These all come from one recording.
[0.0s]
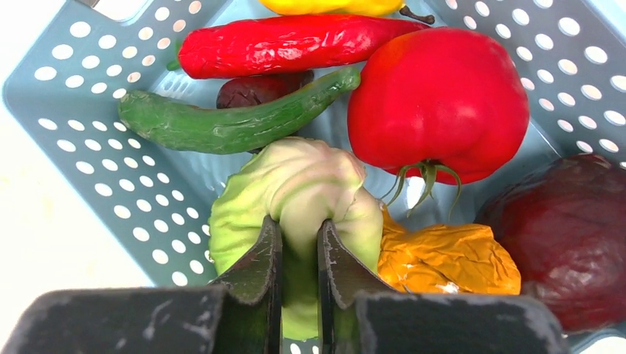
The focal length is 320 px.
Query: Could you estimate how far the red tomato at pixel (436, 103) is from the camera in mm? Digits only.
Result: 123
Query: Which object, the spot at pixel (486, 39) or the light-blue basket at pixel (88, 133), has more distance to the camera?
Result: light-blue basket at pixel (88, 133)
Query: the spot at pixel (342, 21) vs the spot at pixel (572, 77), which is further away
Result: spot at pixel (342, 21)
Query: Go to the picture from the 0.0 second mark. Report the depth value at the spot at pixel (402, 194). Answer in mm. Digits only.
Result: 202
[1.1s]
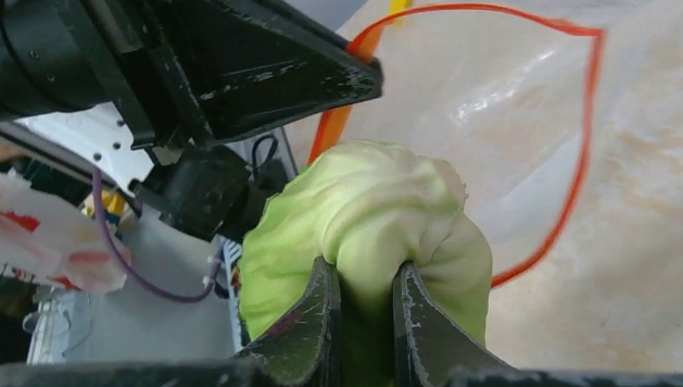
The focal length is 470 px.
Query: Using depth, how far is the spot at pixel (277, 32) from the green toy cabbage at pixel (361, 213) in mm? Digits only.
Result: 99
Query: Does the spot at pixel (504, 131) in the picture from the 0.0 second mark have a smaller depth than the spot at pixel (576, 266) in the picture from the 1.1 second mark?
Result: yes
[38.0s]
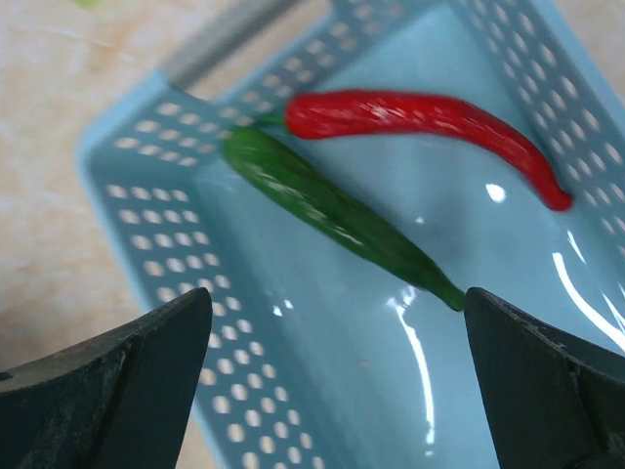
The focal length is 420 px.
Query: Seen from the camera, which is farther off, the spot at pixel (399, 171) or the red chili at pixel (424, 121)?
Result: spot at pixel (399, 171)
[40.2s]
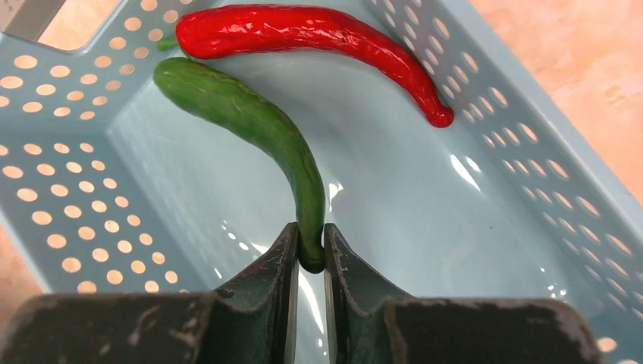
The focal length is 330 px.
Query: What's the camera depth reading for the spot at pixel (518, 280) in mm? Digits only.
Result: 171
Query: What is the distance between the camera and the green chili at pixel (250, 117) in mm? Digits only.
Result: 160
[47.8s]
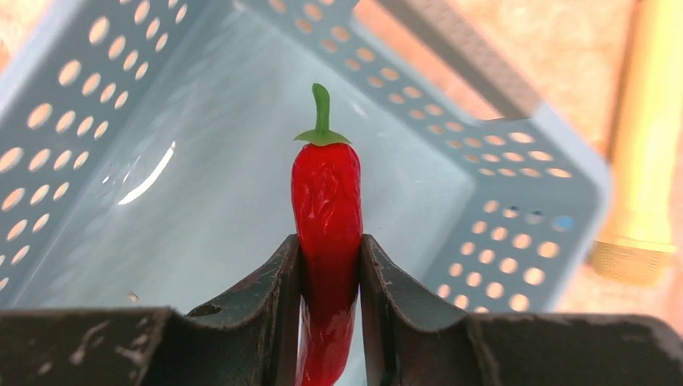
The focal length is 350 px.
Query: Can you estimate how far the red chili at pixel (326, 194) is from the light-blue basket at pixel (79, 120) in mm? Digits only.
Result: 91
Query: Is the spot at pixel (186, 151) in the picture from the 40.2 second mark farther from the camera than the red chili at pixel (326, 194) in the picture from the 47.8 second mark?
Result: yes
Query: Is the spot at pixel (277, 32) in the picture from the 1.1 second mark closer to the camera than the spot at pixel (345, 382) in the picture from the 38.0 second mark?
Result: yes
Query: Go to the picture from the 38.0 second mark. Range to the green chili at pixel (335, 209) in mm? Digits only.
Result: 234
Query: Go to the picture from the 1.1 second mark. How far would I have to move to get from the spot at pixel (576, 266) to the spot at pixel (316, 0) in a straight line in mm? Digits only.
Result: 544
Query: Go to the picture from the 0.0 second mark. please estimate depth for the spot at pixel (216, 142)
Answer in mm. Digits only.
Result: 166
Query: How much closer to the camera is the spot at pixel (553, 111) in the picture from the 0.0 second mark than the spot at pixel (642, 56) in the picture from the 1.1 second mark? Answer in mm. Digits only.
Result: 173
